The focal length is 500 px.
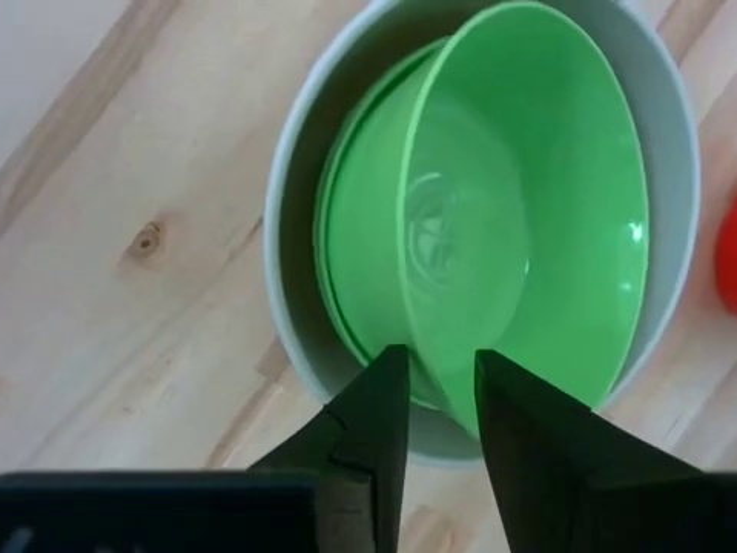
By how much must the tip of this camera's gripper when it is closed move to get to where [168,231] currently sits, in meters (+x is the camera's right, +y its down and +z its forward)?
(-0.090, -0.037, 0.078)

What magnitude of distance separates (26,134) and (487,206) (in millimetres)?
153

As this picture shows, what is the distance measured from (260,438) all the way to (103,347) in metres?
0.072

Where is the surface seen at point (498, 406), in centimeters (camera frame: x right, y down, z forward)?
(2.3, 2.3, 8.5)

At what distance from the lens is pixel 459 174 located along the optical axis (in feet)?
0.531

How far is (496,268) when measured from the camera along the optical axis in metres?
0.169

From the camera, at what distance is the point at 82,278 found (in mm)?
181

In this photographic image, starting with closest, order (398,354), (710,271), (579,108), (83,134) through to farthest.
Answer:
(398,354), (579,108), (83,134), (710,271)

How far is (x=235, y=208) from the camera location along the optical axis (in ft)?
0.627

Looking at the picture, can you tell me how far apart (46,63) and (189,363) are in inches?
4.44

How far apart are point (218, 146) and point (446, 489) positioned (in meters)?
0.192

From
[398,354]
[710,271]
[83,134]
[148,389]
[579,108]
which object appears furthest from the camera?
[710,271]

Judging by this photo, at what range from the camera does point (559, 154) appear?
15.7 cm

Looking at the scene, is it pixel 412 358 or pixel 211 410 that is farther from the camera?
pixel 211 410

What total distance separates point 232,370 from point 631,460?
17.0 centimetres

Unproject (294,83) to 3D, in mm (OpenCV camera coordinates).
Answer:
(-27, -72, 187)

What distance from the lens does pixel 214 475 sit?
3.7 cm

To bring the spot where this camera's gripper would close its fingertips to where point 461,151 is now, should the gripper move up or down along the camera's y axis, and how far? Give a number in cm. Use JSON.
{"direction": "up", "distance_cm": 6.1}

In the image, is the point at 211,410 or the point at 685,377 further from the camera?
the point at 685,377

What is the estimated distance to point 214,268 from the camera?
19.3 cm

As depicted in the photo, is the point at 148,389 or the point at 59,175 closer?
the point at 59,175

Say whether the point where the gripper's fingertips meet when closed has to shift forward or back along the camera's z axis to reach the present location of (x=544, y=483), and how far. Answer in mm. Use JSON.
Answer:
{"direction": "back", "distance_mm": 42}

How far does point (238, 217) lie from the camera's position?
0.192 m

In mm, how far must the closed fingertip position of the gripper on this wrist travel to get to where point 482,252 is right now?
69

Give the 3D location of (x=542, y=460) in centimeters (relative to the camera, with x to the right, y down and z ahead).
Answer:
(2.4, 2.5, 6.7)

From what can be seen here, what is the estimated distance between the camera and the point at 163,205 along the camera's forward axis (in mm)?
184

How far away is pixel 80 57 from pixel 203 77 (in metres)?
0.038
